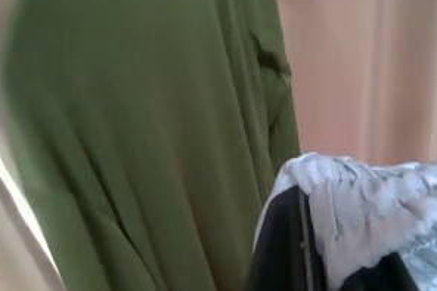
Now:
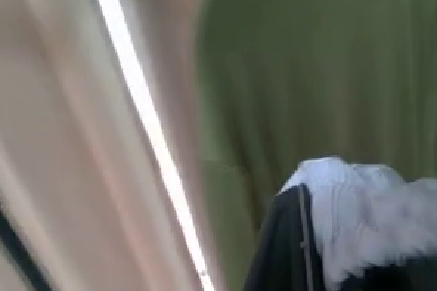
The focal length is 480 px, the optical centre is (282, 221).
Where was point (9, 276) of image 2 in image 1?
out of view
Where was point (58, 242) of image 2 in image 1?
out of view
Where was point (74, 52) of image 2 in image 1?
out of view
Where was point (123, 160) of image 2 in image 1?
out of view
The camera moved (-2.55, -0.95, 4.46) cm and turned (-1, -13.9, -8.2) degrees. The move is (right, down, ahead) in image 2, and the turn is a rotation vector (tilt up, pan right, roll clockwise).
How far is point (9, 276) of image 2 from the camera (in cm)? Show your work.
In image 1: out of view, so can't triangulate
Depth by eye ≈ 83.8 cm
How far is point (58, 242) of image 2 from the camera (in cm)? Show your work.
In image 1: out of view, so can't triangulate
Depth by eye ≈ 78.3 cm
